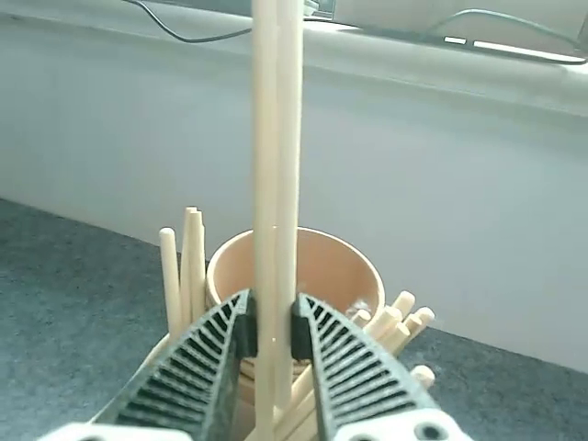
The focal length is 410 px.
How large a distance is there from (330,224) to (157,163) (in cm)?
25.5

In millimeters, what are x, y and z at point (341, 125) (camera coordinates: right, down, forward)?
(40, -109, 474)

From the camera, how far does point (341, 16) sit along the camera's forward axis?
400mm

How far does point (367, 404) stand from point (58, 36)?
620 mm

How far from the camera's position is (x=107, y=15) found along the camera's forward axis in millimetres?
487

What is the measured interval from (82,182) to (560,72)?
631 mm

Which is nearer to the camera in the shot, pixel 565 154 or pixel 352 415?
pixel 352 415

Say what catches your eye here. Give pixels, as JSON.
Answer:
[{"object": "chopstick", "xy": [275, 138]}]

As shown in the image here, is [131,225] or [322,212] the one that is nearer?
[322,212]

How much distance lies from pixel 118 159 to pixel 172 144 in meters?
0.097

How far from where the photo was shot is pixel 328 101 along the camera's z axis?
1.521 ft

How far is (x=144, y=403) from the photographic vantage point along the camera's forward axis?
81 millimetres

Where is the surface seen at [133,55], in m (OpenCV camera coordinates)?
(-0.213, -0.204, 0.514)

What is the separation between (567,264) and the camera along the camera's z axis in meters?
0.474

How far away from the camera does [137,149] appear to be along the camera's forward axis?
0.577m

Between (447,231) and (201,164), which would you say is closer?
(447,231)

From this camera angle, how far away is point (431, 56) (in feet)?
1.309

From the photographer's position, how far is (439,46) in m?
0.392
